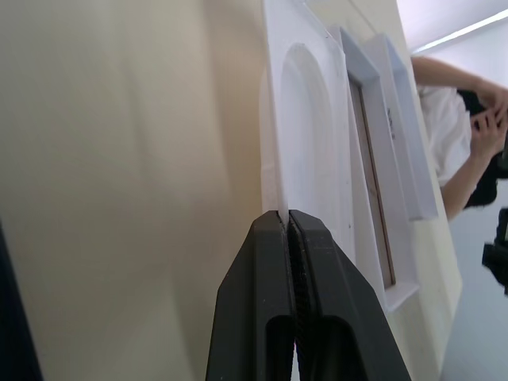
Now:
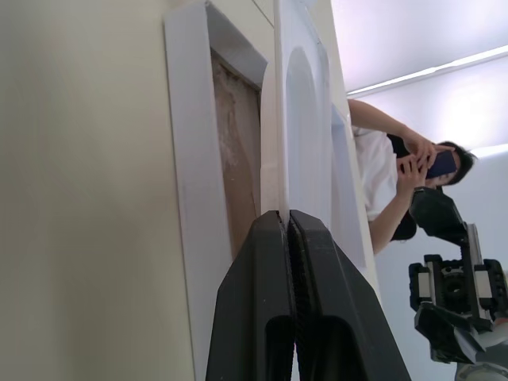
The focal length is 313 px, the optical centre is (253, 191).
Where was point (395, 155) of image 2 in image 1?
[468, 112]
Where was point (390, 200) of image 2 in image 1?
[464, 162]
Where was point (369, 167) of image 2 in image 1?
[437, 129]
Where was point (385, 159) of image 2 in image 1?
[456, 118]
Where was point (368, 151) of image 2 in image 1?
[436, 111]
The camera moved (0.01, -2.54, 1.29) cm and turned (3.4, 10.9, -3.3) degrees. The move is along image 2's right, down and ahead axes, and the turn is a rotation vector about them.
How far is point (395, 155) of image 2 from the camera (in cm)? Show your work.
Same point in image 1: (468, 112)
Lens distortion: small
Corrected for the turn = (468, 112) rotated by (-3.4, -10.9, 3.3) degrees = (391, 148)
Parallax in y = 148 - 155 = -7 px, too small to triangulate
Estimated depth: about 104.0 cm
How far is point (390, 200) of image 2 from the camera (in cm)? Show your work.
Same point in image 1: (464, 162)
Lens distortion: small
Corrected for the turn = (464, 162) rotated by (-3.4, -10.9, 3.3) degrees = (387, 192)
Parallax in y = 192 - 200 = -8 px, too small to triangulate
Estimated depth: about 99.6 cm
